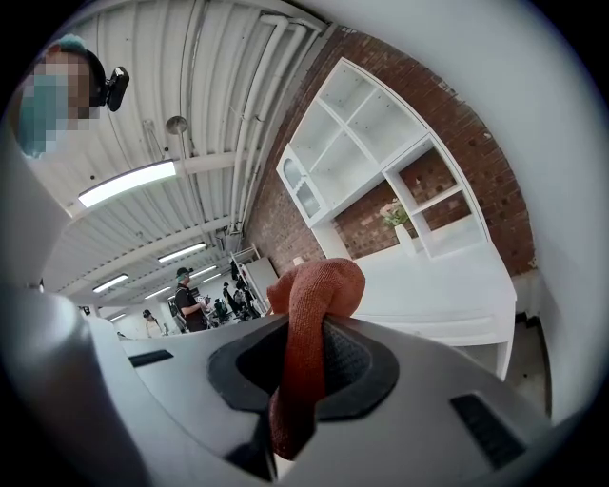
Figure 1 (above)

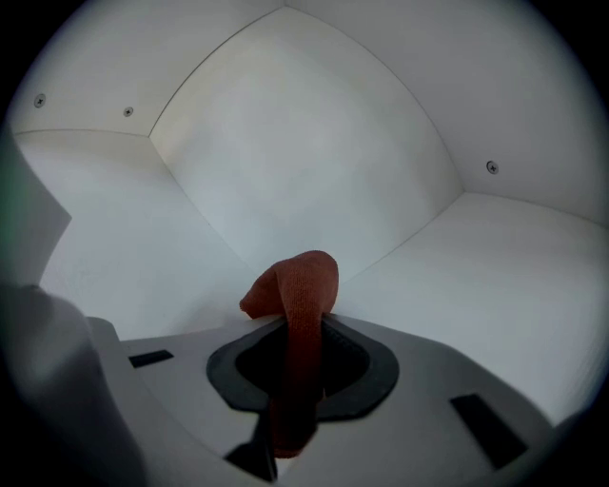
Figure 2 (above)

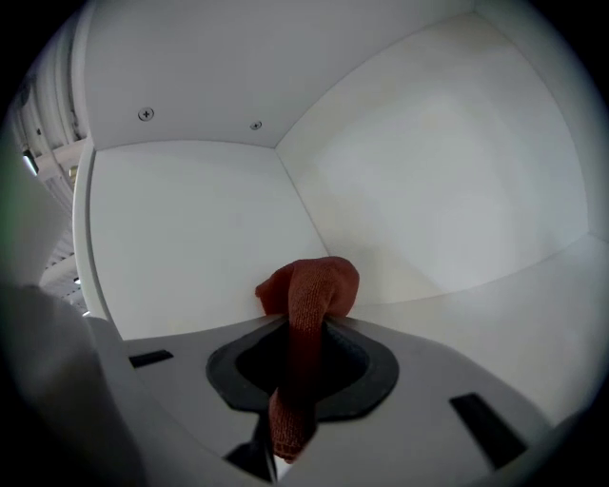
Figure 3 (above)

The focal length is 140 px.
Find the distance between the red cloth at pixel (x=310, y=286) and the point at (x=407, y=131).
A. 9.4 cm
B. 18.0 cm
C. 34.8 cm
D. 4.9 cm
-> B
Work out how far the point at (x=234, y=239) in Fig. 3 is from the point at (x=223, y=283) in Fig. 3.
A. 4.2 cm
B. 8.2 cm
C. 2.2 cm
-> A
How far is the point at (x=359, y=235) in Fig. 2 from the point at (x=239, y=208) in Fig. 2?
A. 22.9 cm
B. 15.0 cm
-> B
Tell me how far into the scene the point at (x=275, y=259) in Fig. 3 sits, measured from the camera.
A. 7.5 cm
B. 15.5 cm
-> B
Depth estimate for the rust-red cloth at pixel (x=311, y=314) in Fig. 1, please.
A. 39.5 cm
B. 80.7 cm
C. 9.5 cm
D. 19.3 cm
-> C
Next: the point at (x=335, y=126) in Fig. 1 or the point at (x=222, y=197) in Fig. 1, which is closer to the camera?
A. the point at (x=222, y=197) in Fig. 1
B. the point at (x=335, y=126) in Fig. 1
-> B
